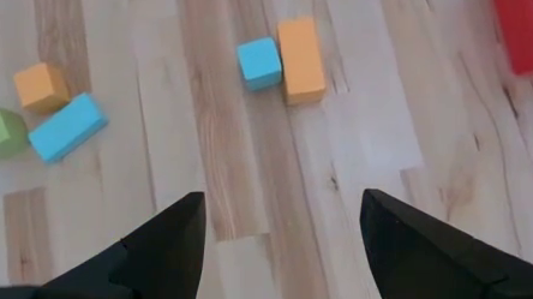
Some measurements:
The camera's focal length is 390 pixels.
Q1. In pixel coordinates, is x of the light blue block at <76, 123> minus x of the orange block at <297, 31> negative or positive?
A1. Negative.

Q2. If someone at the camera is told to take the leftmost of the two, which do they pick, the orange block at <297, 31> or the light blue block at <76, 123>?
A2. The light blue block.

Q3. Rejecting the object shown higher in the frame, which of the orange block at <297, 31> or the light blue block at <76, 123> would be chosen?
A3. The light blue block.

